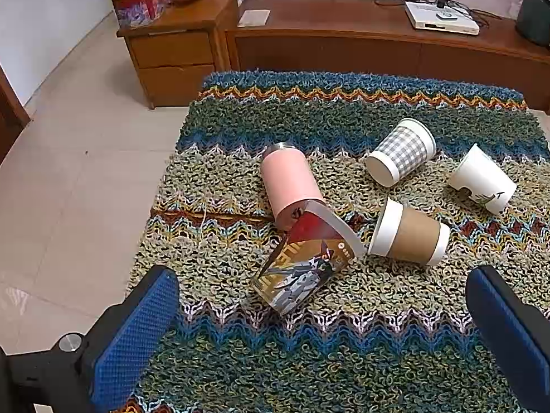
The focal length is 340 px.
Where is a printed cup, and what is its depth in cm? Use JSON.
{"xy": [408, 145], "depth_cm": 45.4}
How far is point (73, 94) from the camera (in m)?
1.71
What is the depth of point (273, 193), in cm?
41.5
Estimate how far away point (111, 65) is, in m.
1.89
